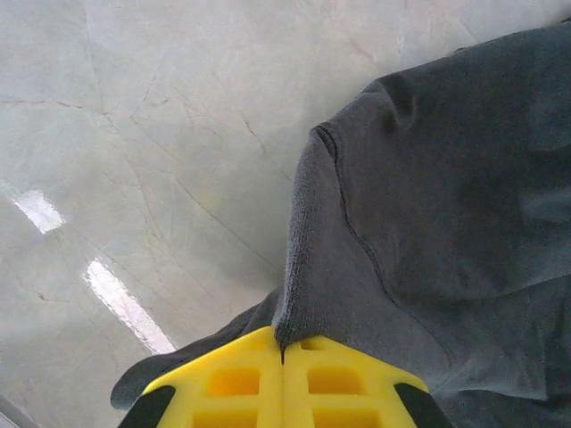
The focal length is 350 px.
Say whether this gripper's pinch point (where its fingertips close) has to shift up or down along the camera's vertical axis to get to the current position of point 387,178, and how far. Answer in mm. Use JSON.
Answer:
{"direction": "up", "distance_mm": 55}

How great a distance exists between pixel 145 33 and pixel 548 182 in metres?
0.239

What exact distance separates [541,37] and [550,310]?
0.542 ft

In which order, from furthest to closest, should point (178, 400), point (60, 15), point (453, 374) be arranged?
point (453, 374) → point (60, 15) → point (178, 400)

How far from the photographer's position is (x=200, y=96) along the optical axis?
7.90 inches

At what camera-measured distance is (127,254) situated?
20.9 centimetres

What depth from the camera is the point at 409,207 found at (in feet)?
0.638

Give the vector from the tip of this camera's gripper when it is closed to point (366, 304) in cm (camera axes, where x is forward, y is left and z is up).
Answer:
(7.3, -4.0, -0.7)

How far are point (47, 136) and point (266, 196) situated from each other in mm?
126

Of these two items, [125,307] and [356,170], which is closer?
[356,170]

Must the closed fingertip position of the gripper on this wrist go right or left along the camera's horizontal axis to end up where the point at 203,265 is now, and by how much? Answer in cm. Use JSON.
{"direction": "left", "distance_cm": 4.9}

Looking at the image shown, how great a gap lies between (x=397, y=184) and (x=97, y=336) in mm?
201

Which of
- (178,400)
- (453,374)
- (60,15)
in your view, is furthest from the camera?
(453,374)

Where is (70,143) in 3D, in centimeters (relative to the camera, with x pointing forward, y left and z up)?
(19.1, 11.6, 4.0)

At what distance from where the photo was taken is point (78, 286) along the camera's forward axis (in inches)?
8.13

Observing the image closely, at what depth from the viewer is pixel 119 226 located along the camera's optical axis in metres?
0.205

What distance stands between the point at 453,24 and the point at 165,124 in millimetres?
193

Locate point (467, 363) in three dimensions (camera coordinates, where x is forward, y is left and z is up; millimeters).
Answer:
(203, -109, -87)

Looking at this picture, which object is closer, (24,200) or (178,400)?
(178,400)

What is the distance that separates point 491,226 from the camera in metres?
0.201

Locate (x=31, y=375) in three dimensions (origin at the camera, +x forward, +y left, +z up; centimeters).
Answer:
(21.1, 15.1, -9.8)

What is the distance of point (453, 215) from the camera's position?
0.656ft

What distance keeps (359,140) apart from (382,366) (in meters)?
0.130

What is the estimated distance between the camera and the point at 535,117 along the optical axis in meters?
0.192

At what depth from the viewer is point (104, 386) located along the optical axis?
222mm

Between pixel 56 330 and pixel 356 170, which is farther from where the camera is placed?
pixel 56 330

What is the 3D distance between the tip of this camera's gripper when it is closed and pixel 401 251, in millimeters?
122
